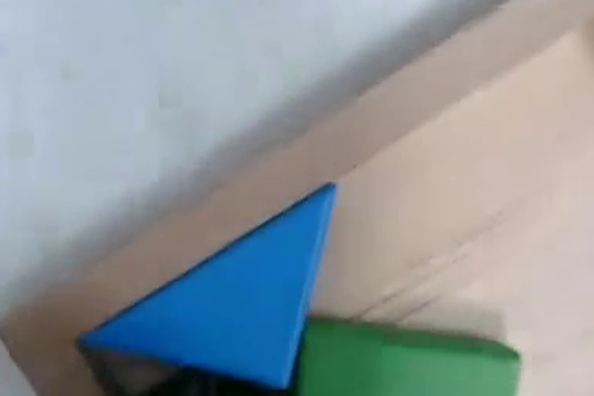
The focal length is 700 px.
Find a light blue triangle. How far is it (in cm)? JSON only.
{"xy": [218, 300], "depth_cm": 11.5}
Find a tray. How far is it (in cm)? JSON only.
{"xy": [420, 118], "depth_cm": 11.2}
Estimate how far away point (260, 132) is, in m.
0.117
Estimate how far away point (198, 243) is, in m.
0.113
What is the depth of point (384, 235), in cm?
12.1
